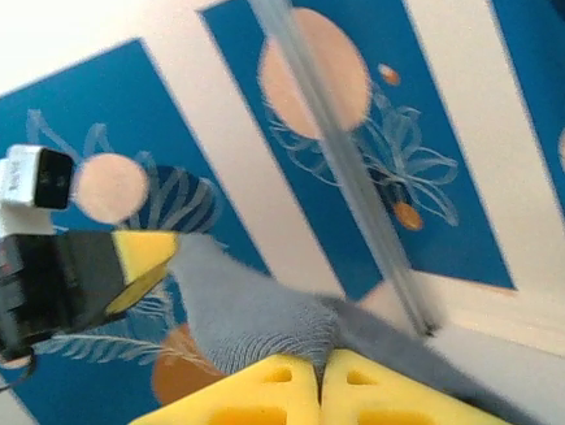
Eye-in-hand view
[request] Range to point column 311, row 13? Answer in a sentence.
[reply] The camera is separated from point column 311, row 13 by 33.0 inches.
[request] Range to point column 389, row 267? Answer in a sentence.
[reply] The camera is separated from point column 389, row 267 by 40.6 inches.
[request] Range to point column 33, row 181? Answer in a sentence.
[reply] The camera is separated from point column 33, row 181 by 13.4 inches.
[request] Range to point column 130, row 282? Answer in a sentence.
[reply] The camera is separated from point column 130, row 282 by 12.8 inches.
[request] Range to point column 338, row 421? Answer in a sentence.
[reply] The camera is separated from point column 338, row 421 by 2.7 inches.
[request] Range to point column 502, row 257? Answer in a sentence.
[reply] The camera is separated from point column 502, row 257 by 31.3 inches.
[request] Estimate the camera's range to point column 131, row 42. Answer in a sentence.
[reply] From the viewpoint of this photo, point column 131, row 42 is 30.4 inches away.
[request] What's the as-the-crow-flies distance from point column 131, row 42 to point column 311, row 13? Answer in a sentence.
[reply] A string stretched from point column 131, row 42 to point column 311, row 13 would measure 11.5 inches.
